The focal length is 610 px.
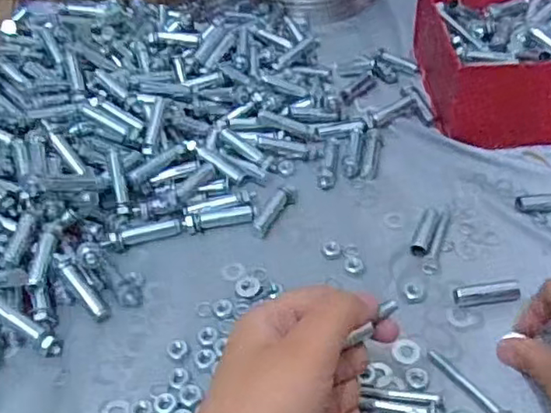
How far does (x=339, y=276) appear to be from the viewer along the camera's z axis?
404mm

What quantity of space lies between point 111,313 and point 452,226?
0.243 metres

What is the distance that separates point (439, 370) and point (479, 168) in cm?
18.8

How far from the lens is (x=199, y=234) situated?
0.440 meters

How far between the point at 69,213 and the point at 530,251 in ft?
1.051

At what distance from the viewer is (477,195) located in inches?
17.88

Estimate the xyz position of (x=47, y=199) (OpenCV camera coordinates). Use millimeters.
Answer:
(-159, -5, 424)

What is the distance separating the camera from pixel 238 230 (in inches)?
17.33

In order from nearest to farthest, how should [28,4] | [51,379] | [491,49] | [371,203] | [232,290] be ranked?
[51,379], [232,290], [371,203], [491,49], [28,4]

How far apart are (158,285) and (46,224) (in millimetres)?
89

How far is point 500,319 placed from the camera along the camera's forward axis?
14.63 inches

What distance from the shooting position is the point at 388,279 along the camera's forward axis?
40.2 cm

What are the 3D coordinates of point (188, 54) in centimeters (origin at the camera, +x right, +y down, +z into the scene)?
(-8.0, -14.0, 56.5)

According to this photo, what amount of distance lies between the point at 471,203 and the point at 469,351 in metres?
0.131

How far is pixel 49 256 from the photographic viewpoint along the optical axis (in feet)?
1.322

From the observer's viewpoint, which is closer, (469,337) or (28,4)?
(469,337)

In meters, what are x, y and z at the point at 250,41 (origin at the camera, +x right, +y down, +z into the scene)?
(-0.024, -0.158, 0.586)

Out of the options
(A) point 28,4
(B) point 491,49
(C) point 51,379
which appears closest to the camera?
(C) point 51,379

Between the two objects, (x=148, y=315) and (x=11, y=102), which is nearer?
(x=148, y=315)

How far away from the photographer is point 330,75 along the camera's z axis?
58.1cm

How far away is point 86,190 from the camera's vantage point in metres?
0.448

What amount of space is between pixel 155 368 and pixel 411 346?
0.502 ft
